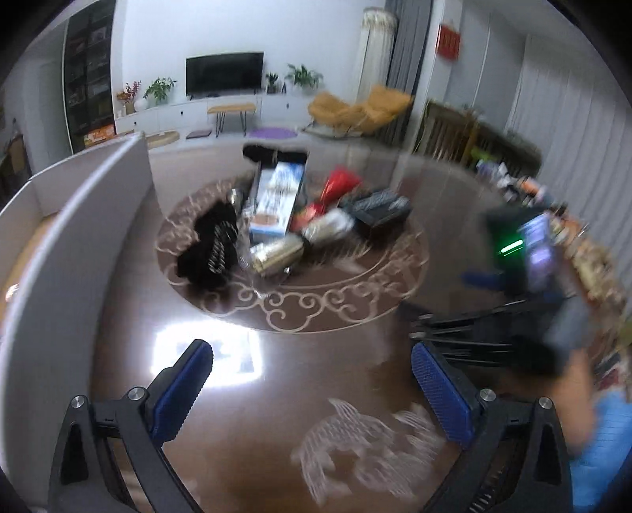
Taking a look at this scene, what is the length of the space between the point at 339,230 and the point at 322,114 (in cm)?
185.8

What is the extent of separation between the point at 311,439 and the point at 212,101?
2.882m

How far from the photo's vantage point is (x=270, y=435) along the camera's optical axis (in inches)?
5.20

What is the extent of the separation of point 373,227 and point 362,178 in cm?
19.0

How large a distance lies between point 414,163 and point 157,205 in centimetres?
53.3

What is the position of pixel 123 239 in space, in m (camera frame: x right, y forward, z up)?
(-0.234, 0.233, 0.039)

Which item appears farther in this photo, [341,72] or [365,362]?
[341,72]

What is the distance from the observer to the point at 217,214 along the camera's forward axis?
0.227m

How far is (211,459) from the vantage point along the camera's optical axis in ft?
0.368

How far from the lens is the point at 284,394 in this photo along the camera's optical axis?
0.505ft

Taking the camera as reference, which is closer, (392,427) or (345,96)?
(392,427)

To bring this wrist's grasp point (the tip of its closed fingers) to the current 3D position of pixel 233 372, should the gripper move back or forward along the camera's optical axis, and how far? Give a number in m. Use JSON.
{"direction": "forward", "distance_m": 0.029}

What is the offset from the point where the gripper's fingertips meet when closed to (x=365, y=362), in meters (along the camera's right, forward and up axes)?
(0.042, 0.045, -0.036)

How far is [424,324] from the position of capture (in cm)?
15.5

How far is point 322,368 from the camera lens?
17.1cm

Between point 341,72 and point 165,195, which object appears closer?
point 165,195

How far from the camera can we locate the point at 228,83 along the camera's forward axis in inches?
74.52

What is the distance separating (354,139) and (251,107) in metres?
1.061

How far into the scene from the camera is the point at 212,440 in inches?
4.80

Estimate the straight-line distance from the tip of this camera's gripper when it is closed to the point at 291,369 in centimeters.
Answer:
5.5

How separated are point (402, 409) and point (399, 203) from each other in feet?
0.694

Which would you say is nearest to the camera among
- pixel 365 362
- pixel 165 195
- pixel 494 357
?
pixel 494 357

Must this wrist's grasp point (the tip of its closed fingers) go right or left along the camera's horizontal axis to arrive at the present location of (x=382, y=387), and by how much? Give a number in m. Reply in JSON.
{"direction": "right", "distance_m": 0.054}

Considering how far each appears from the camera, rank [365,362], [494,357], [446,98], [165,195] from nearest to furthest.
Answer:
[494,357], [365,362], [165,195], [446,98]

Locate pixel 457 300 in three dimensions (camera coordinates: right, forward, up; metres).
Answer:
(0.148, 0.213, -0.030)

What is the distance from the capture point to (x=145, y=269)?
8.41 inches

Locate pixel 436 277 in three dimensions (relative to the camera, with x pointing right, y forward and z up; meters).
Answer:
(0.129, 0.229, -0.007)
